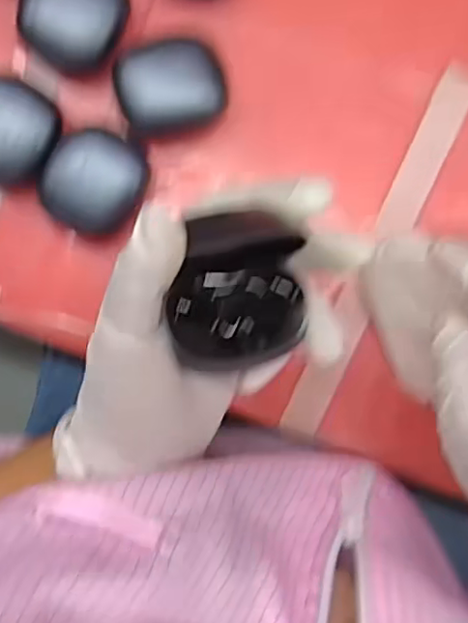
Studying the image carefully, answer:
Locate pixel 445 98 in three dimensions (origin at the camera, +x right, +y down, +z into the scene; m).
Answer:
(0.109, -0.112, 0.322)

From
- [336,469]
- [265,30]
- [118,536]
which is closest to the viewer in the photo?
[118,536]

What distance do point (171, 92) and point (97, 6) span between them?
57 millimetres

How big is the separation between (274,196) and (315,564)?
5.95 inches

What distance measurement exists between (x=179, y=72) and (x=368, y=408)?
200 millimetres

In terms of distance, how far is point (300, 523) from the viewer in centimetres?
26.2

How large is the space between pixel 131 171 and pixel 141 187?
1.0 centimetres

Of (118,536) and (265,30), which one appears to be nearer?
(118,536)

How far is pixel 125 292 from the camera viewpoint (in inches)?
7.83

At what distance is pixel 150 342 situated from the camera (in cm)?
20.9

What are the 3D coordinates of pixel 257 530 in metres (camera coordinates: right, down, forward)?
(0.009, 0.088, 0.247)

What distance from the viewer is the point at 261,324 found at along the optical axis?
23.9cm

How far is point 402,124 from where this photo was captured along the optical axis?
0.329 metres

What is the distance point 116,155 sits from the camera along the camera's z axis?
298 mm

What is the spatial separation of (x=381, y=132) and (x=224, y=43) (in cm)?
9.7

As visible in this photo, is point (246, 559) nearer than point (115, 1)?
Yes

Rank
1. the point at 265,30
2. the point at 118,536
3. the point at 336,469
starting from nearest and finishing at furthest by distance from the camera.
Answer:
the point at 118,536, the point at 336,469, the point at 265,30

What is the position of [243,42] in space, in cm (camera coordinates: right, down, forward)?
(0.4, -14.4, 32.0)

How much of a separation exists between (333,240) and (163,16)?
0.559ft

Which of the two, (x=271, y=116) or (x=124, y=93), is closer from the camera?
(x=124, y=93)

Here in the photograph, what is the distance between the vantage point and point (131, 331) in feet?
0.671

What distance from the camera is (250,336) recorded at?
238mm

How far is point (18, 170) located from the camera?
299 millimetres
